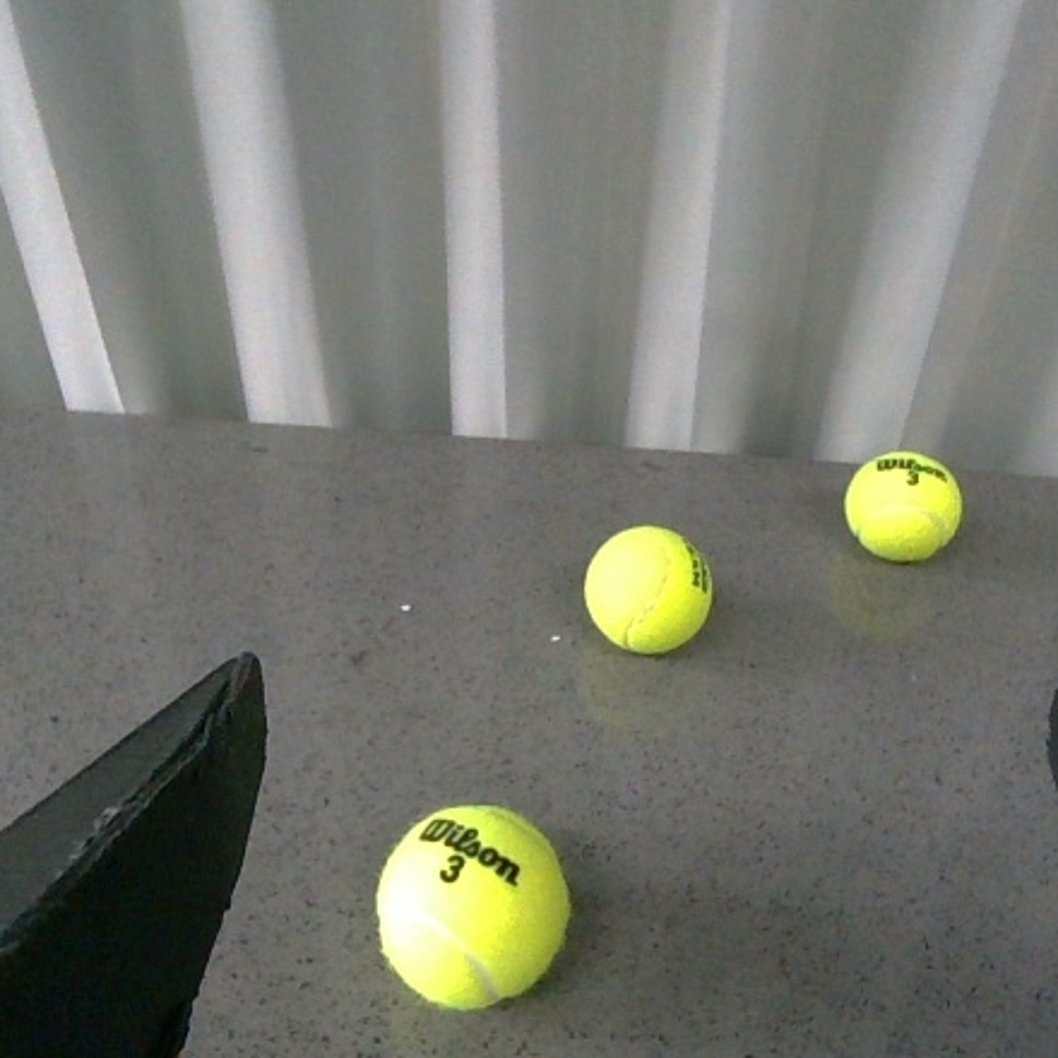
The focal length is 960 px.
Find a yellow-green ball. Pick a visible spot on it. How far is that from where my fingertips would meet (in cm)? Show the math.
Where the fingertips would meet: at (645, 697), depth ≈ 10.2 cm
Yellow-green ball: at (474, 890), depth ≈ 31.7 cm
Forward = object depth - fingertip depth = 31.7 - 10.2 = 21.5 cm
Right of the fingertips ≈ -3.8 cm
Down from the fingertips ≈ 11.0 cm
Distance = √(forward² + right² + down²) = √(21.5² + (-3.8)² + 11.0²) = 24.4 cm
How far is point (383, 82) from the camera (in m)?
0.605
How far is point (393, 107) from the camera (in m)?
0.612
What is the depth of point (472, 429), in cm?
72.3
